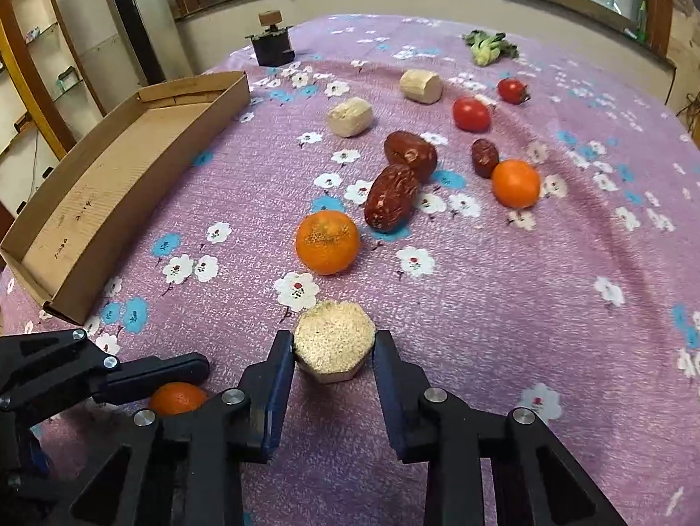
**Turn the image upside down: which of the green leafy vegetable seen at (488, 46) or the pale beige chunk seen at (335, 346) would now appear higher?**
the pale beige chunk

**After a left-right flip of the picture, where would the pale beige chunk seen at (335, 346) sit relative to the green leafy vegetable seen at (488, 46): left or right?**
right

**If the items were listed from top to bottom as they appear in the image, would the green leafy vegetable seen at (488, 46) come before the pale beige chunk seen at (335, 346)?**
yes

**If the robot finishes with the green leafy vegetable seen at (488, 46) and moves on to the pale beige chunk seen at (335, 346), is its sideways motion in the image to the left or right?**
left

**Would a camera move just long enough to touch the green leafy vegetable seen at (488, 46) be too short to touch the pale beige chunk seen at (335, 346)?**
no

